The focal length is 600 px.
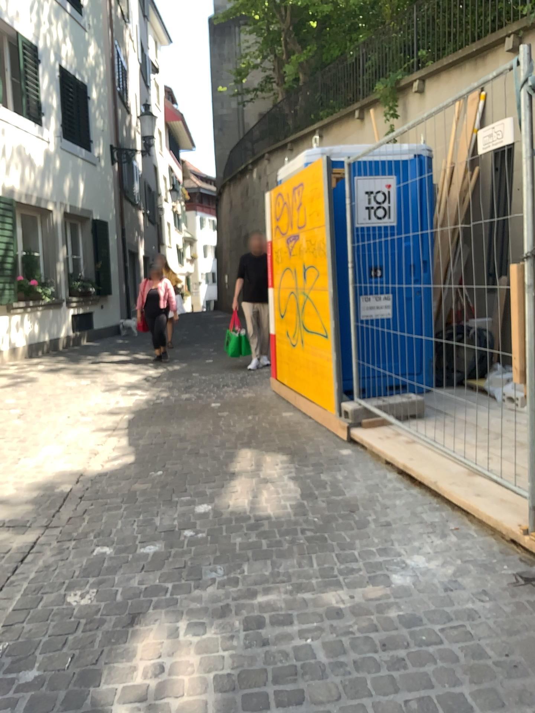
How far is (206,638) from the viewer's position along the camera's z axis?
7.18ft

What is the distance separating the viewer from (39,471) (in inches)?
166

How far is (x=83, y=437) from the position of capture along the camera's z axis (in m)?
4.99

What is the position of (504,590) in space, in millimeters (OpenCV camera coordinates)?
(939, 941, 2396)

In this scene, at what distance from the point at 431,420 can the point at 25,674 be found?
3.11m

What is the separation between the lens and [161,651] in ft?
6.96

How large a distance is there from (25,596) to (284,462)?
77.6 inches

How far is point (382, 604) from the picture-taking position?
234cm

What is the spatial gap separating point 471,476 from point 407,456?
0.58 metres

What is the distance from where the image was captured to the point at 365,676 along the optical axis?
76.1 inches

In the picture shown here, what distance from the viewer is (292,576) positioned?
2.59 meters

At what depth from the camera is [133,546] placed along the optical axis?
298cm

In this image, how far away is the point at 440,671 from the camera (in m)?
1.94

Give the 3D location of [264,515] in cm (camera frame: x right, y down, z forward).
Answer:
(-2, 88, 327)

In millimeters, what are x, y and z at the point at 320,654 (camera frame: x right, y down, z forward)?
(177, 1025, 2053)

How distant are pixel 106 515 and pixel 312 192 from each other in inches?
113

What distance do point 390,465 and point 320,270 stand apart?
1746mm
